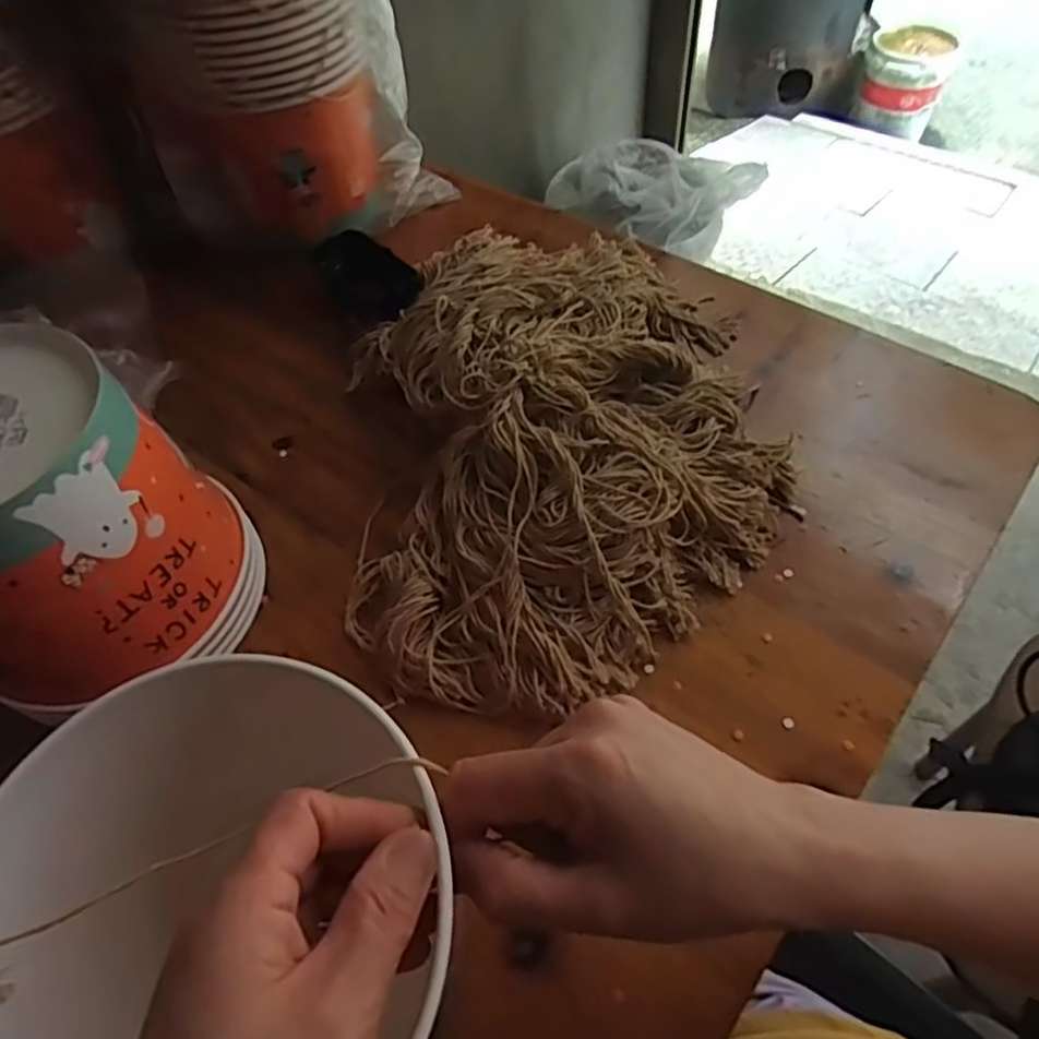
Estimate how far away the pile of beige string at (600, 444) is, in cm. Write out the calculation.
Endpoints: (569, 245), (566, 716)
True span ≈ 30.0 cm
Apparent span = sqrt((569 - 566)^2 + (716 - 245)^2) = 471 px
Focal length ≈ 710 px
Distance from the camera = focal length * true span / apparent span = 710 * 30.0 / 471 = 45.2 cm
